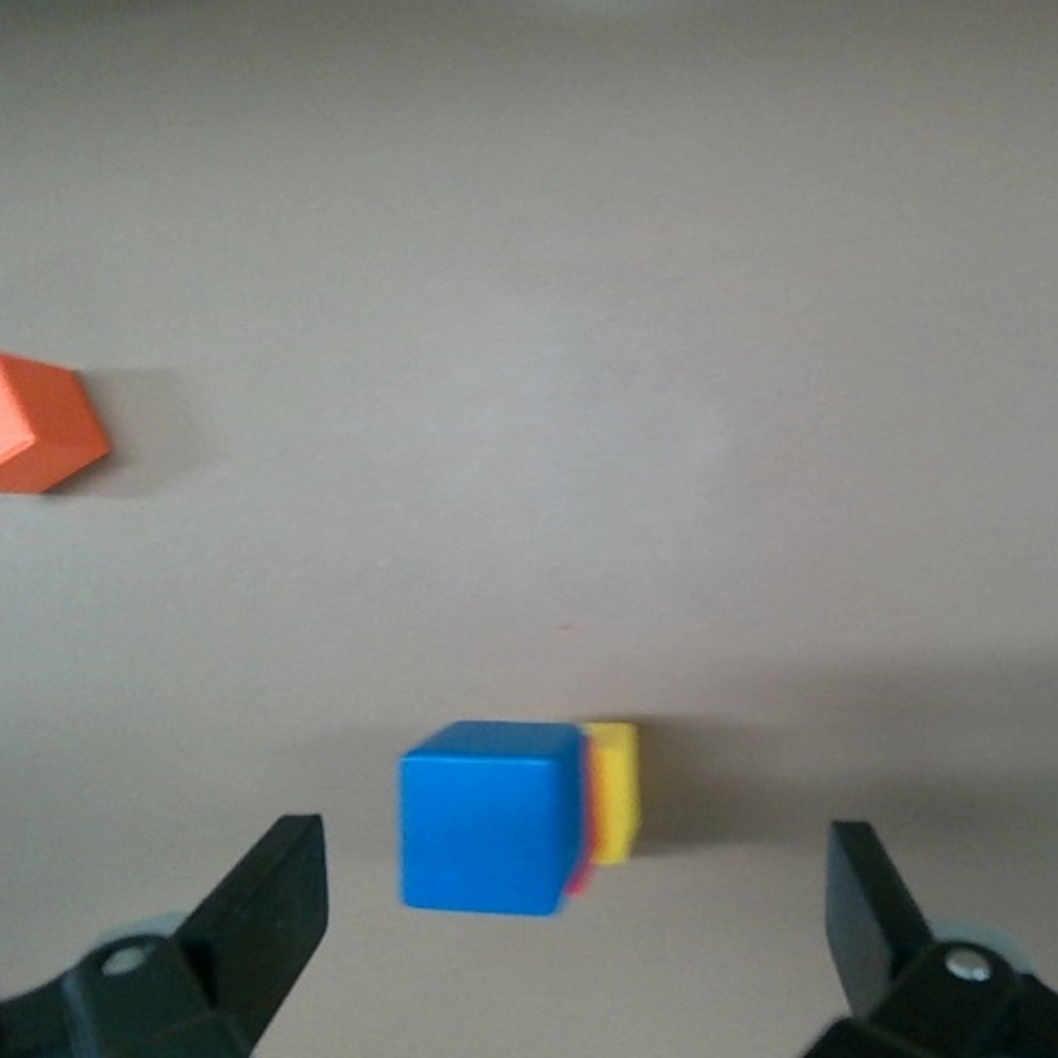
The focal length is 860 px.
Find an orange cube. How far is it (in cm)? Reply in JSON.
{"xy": [18, 422], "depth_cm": 38.1}
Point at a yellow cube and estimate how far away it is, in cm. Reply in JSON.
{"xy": [613, 790], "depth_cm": 34.7}
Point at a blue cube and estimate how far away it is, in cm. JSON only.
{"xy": [490, 816], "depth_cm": 25.7}
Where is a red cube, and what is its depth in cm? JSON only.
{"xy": [583, 856], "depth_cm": 28.9}
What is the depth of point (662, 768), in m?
0.396
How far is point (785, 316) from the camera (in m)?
0.389
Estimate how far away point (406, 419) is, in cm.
41.1
